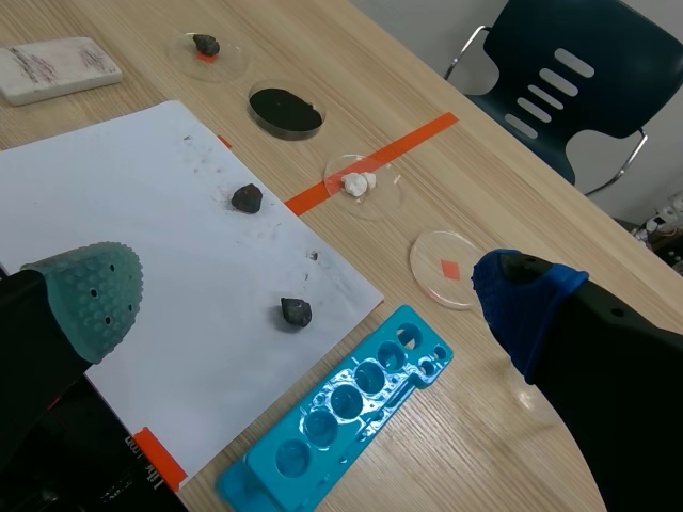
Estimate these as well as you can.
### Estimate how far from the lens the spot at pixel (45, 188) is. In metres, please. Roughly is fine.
Approx. 0.33 m.

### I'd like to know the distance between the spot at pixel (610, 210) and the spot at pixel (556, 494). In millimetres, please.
Approx. 1883 mm.

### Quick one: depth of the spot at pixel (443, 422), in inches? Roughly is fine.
Approx. 13 in.

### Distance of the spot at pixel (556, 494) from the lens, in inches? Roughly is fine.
Approx. 13 in.

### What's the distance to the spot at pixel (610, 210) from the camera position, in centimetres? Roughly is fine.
Approx. 187 cm.

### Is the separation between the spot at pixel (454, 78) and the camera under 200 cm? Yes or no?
Yes.

